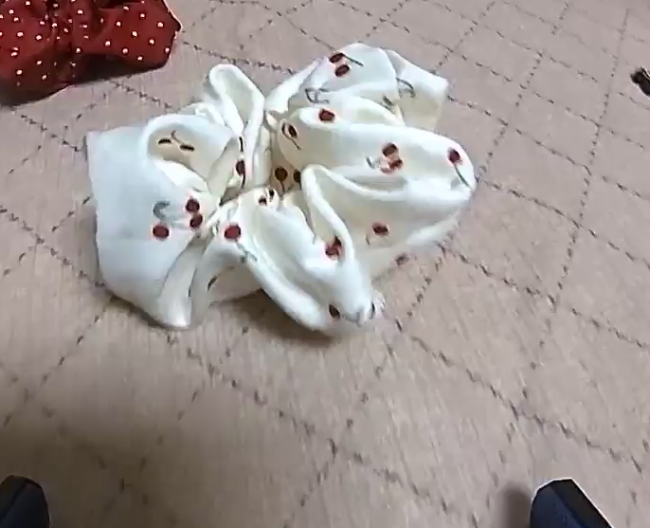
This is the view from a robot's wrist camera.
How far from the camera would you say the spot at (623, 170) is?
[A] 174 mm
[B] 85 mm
[A] 174 mm
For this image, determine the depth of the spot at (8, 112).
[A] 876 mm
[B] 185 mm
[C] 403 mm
[B] 185 mm
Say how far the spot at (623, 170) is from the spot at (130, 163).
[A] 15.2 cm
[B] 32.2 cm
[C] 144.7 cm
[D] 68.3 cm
[A] 15.2 cm
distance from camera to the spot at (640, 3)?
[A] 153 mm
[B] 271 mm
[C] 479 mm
[B] 271 mm
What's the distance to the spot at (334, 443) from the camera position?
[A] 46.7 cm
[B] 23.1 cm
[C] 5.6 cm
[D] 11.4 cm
[D] 11.4 cm
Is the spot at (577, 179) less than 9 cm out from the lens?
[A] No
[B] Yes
[A] No
